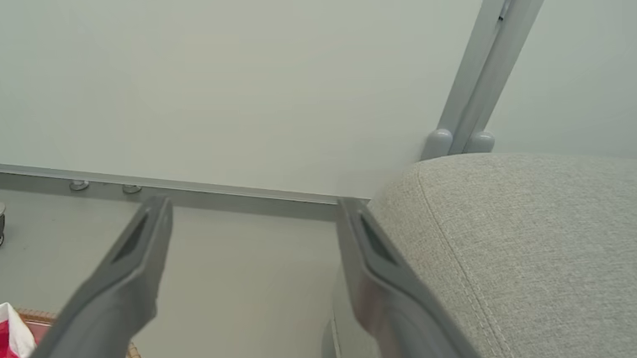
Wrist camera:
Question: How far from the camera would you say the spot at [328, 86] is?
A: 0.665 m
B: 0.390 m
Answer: A

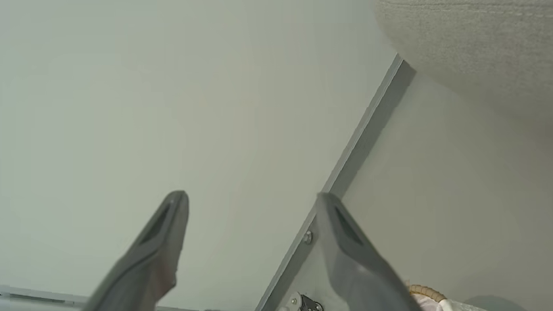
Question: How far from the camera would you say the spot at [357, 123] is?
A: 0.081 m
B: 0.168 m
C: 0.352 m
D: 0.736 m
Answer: D

